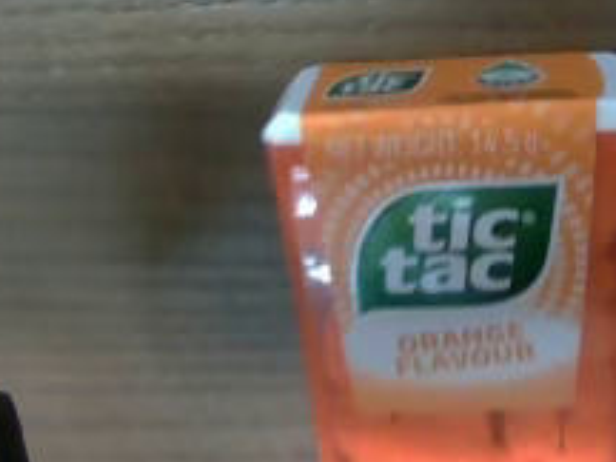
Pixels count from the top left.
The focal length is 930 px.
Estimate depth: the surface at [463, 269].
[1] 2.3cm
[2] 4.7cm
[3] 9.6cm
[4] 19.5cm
[3] 9.6cm
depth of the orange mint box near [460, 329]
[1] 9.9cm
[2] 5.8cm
[1] 9.9cm
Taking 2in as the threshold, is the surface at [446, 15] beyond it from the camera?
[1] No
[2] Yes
[2] Yes
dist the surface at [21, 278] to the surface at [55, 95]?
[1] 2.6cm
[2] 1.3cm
[1] 2.6cm
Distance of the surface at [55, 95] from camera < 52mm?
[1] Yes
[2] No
[2] No
